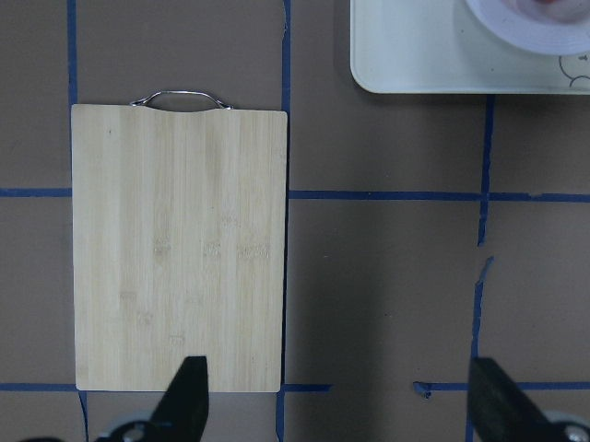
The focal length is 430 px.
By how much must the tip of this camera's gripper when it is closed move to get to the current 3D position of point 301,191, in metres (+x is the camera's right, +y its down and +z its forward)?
(-0.007, -0.095, 0.346)

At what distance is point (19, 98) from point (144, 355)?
12.98 inches

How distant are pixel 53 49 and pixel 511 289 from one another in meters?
0.605

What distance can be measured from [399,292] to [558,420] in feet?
0.862

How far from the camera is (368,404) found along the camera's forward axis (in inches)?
21.03

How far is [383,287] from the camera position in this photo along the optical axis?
520 millimetres

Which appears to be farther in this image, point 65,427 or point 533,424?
point 65,427

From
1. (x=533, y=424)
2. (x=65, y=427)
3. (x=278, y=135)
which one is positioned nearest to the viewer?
(x=533, y=424)

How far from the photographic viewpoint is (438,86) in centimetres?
49.7

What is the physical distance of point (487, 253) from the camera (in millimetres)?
517

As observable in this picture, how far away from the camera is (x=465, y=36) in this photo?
0.493 metres

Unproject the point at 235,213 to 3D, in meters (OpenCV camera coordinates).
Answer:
(-0.072, -0.011, 0.497)

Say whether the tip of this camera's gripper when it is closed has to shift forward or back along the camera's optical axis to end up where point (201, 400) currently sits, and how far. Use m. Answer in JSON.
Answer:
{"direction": "back", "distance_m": 0.021}

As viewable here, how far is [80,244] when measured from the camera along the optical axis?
49.5cm

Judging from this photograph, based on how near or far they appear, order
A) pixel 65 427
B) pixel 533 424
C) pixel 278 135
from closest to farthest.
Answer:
pixel 533 424, pixel 278 135, pixel 65 427

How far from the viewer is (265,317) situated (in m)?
0.509

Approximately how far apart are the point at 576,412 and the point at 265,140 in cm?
52.0

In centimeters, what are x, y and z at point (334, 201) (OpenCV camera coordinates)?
(4.4, -2.6, 50.9)

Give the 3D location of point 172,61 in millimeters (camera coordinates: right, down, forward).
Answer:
(-142, -184, 486)

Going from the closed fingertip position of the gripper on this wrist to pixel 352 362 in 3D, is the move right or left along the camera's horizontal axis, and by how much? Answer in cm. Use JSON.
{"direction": "right", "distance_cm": 5.6}

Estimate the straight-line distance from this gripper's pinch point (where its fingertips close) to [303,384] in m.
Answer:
0.395

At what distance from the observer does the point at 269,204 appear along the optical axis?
0.498m

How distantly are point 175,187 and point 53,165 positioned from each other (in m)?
0.143

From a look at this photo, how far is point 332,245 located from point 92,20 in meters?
0.374

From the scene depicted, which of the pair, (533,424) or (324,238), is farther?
(324,238)

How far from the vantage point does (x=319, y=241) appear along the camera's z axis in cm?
51.3
